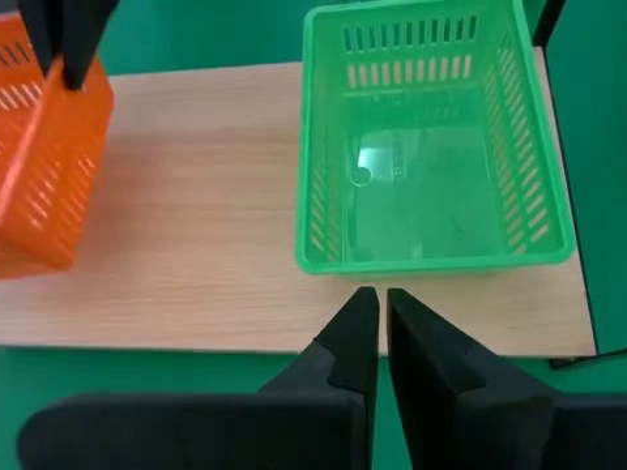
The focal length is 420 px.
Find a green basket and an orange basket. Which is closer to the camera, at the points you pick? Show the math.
Green basket: pixel (434, 188), depth: about 24.6 cm
Orange basket: pixel (30, 162), depth: about 19.1 cm
Compare the depths: 19.1 < 24.6
Closer to the camera: orange basket
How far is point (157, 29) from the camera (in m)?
0.383
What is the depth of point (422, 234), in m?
0.236
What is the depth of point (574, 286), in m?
0.215
